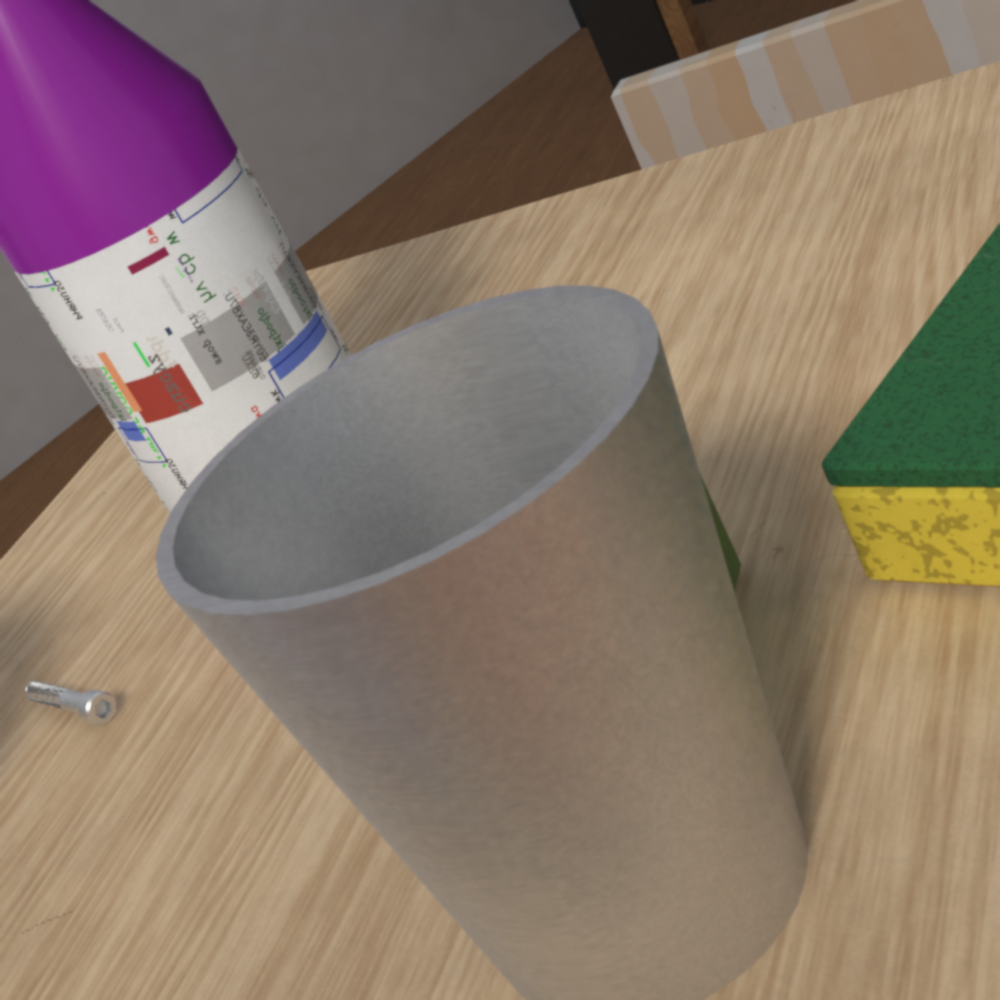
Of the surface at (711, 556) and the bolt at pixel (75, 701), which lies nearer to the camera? the surface at (711, 556)
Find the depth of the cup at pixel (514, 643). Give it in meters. 0.226 m
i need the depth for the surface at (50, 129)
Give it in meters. 0.380 m
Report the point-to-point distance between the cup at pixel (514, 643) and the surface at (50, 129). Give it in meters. 0.214 m
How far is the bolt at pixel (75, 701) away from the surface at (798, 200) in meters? 0.276 m
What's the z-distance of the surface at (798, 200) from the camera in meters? 0.535 m
